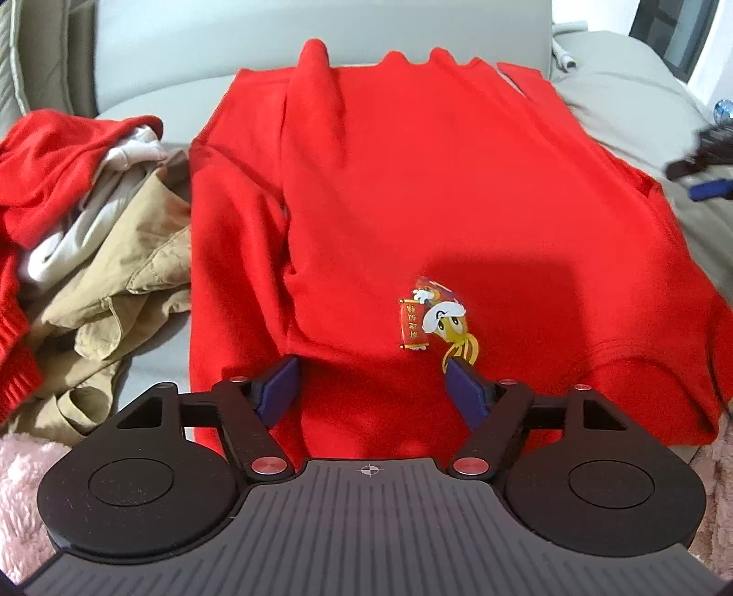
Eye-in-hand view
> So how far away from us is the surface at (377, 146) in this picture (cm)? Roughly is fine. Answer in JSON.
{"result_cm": 30}
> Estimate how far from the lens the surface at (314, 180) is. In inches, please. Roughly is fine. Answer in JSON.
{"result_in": 10}
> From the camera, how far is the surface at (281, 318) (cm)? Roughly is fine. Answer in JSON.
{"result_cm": 15}
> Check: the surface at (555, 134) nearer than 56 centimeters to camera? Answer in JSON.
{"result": true}
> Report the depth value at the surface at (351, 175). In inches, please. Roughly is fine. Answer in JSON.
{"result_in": 11}
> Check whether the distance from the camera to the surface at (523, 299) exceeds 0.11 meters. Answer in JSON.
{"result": true}
